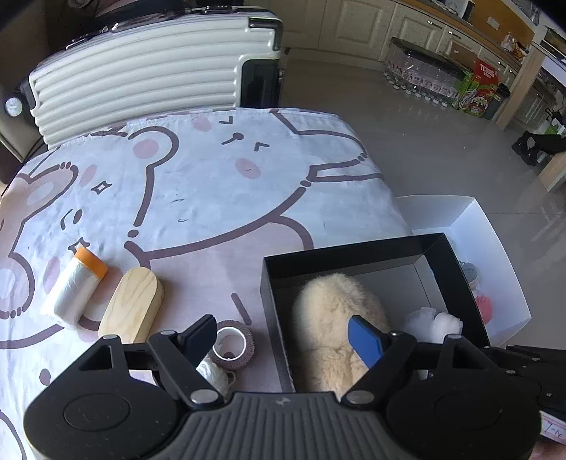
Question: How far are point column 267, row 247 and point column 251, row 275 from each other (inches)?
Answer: 1.5 in

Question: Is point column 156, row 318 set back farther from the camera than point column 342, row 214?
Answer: no

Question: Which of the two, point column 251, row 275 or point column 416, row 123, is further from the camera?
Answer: point column 416, row 123

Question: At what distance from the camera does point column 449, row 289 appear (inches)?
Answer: 9.8 in

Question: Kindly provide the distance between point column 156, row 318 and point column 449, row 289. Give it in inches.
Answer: 12.3 in

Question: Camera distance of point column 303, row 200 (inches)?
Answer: 13.1 in

